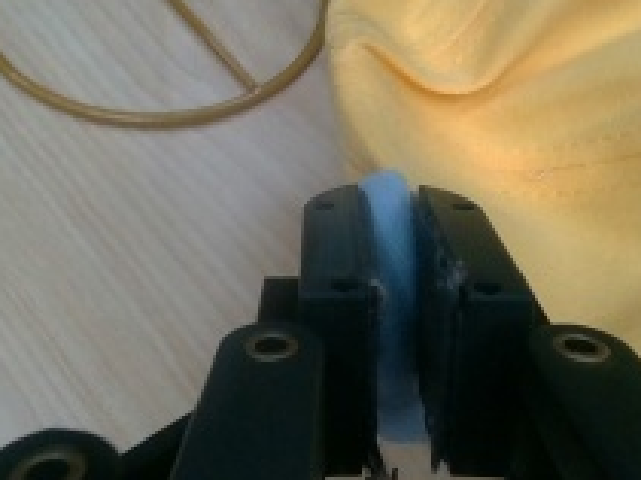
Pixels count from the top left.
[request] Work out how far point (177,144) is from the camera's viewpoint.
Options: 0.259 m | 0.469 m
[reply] 0.259 m
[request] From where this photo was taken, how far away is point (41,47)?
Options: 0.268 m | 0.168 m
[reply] 0.268 m
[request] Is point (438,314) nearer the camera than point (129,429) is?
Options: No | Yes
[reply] Yes
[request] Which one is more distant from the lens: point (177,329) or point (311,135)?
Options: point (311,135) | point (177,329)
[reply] point (311,135)
